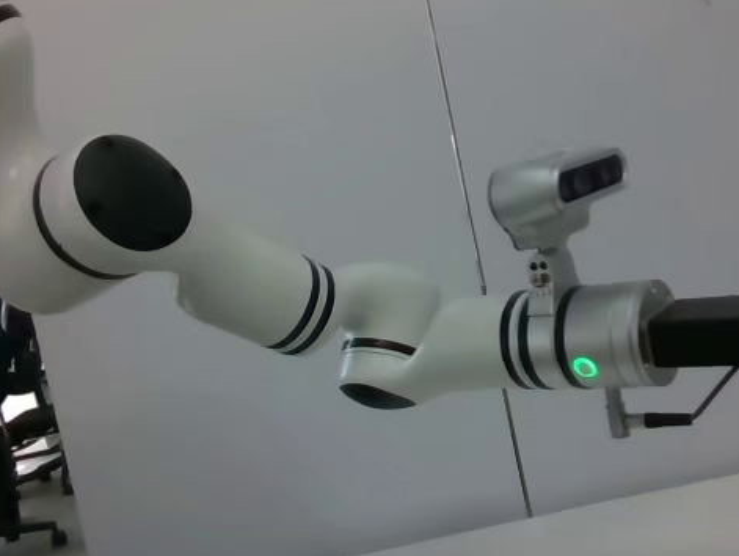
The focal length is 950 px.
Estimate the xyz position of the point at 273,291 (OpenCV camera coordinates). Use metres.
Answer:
(-0.051, 0.007, 0.514)

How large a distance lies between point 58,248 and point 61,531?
12.346 feet

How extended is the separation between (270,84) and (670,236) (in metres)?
0.379

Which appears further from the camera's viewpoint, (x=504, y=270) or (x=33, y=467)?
(x=33, y=467)

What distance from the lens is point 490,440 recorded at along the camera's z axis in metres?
0.857

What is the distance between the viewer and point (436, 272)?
841mm

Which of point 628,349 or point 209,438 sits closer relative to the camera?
point 628,349

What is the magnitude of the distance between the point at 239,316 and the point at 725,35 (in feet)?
1.806

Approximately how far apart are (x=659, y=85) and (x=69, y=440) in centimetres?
60.7

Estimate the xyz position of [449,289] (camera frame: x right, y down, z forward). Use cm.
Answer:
(7.1, 1.0, 84.3)

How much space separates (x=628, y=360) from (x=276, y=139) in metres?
0.440

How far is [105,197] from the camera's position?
1.465 feet

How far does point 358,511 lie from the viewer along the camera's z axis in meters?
0.860

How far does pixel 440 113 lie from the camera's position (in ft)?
2.723

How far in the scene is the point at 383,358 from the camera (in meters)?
0.560

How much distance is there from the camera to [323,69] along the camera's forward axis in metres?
0.826

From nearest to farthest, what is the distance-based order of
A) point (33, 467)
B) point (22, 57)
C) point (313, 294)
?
point (22, 57)
point (313, 294)
point (33, 467)

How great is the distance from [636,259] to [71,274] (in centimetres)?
54.0

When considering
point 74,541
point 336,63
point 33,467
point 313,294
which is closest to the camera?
point 313,294

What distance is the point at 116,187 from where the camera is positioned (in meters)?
0.449

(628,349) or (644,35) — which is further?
(644,35)

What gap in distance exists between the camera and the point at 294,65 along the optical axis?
2.709ft

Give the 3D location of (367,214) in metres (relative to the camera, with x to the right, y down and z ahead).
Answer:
(-0.001, -0.056, 0.837)
